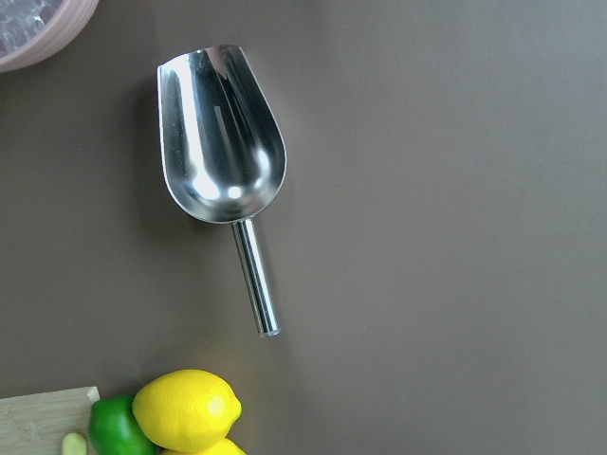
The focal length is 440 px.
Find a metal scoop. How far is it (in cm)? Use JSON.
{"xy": [224, 156], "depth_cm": 35.9}
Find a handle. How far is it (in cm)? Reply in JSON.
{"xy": [251, 261], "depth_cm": 34.4}
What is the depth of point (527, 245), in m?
0.40
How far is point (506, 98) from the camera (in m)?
0.38
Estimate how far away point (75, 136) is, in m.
0.38
